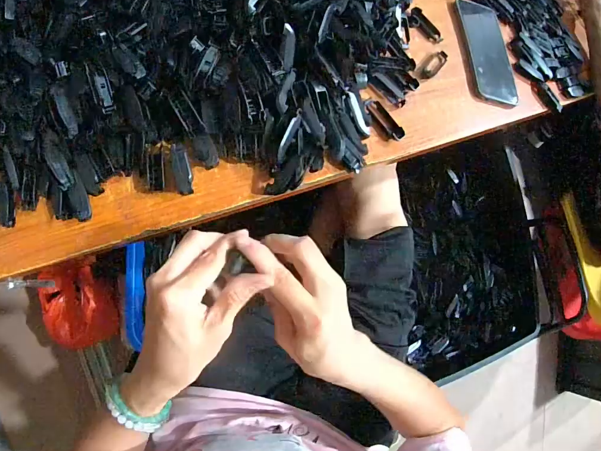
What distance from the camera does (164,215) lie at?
0.337m

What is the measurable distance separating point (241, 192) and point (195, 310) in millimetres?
152

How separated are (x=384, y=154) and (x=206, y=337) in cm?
25.8

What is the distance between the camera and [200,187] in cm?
34.6

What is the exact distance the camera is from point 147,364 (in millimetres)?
239

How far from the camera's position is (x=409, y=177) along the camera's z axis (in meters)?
0.814

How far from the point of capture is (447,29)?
430 millimetres

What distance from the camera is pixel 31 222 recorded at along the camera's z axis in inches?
12.24

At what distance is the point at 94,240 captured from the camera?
1.057 ft

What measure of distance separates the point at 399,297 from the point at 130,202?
0.343m

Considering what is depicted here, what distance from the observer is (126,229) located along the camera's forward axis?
1.081ft

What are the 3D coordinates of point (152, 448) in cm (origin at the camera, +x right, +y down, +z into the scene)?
(-15.7, 26.8, 34.8)

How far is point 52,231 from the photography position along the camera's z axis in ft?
1.029

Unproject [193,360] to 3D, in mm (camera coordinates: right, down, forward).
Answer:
(-70, 94, 233)

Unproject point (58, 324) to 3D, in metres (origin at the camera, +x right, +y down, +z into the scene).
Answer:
(-0.555, 0.246, 0.702)
